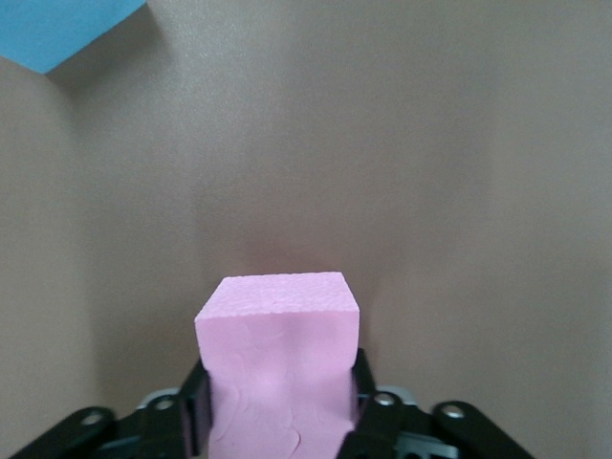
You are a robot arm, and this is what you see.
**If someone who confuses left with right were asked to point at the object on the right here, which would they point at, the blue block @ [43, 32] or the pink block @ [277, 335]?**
The blue block.

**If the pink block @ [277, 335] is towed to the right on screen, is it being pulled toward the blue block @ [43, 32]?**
No.

